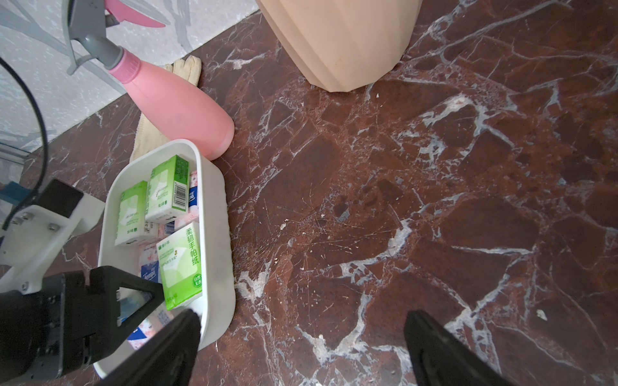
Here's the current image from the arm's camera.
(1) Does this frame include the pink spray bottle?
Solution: Yes
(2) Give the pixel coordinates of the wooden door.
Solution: No wooden door in view, so I can't say.
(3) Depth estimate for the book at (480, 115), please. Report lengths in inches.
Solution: This image doesn't seem to have a book in it.
